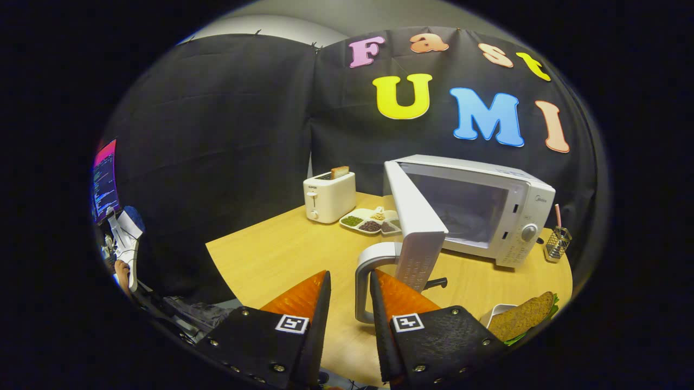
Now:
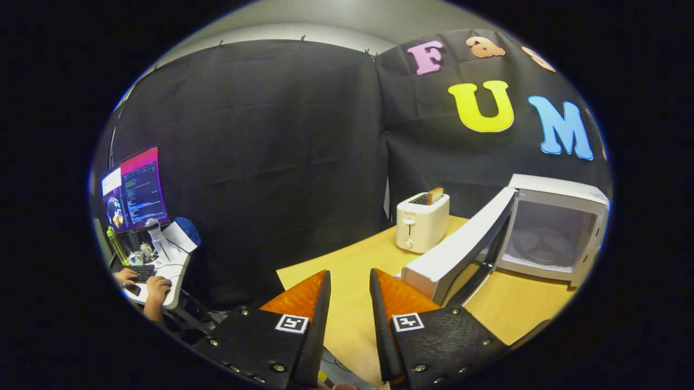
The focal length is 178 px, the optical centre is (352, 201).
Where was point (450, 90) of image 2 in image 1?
[374, 81]
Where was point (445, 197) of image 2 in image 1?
[350, 174]
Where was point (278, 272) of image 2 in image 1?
[208, 246]
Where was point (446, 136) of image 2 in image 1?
[364, 122]
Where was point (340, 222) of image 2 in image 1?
[264, 202]
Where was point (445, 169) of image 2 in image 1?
[361, 152]
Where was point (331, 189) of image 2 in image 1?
[255, 171]
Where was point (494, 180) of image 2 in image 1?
hidden
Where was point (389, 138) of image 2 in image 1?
[313, 124]
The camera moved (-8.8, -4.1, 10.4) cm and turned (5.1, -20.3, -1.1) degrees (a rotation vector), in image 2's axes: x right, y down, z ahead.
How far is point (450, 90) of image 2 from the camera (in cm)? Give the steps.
In image 1: (374, 81)
Lens distortion: too large to triangulate
Depth by eye: about 63.5 cm
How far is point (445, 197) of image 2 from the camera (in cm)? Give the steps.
In image 1: (350, 174)
Lens distortion: too large to triangulate
Depth by eye: about 56.0 cm
